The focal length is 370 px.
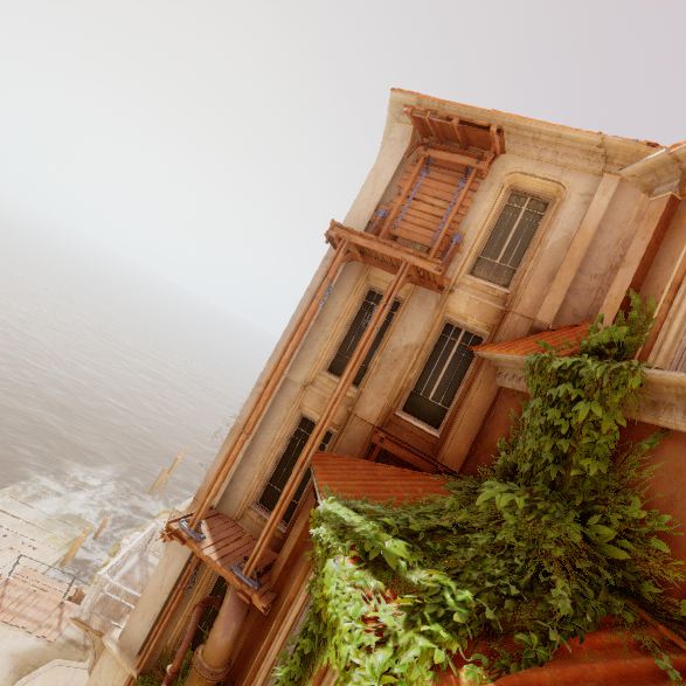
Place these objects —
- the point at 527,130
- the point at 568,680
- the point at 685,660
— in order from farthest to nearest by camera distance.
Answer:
the point at 527,130 > the point at 685,660 > the point at 568,680

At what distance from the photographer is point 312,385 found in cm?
987

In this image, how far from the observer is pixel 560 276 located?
8413 mm

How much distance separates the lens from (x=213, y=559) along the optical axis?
25.4 feet

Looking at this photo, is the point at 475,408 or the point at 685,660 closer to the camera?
the point at 685,660

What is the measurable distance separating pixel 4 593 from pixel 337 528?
1698cm

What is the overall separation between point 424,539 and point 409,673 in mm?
2027

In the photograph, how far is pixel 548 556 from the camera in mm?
4545

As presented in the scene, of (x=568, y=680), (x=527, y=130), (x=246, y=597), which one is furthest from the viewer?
(x=527, y=130)

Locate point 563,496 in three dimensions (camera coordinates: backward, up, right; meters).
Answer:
(-5.42, -2.19, 3.18)

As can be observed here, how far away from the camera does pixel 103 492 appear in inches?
1340

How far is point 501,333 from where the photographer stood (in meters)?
8.62

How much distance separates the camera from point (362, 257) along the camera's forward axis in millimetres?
9455

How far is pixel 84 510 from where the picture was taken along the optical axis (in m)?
30.4

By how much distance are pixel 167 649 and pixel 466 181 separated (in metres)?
13.7

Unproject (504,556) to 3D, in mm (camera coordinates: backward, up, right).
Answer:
(-4704, -2643, 2005)

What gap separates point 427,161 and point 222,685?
41.6ft

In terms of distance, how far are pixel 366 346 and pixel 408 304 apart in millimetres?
2211

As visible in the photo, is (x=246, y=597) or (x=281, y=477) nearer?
(x=246, y=597)

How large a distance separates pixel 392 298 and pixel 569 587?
5.42 m

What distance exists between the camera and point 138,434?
5008 cm

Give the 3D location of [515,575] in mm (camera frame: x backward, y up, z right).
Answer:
(-4361, -2662, 1990)

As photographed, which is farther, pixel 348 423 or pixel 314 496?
pixel 348 423
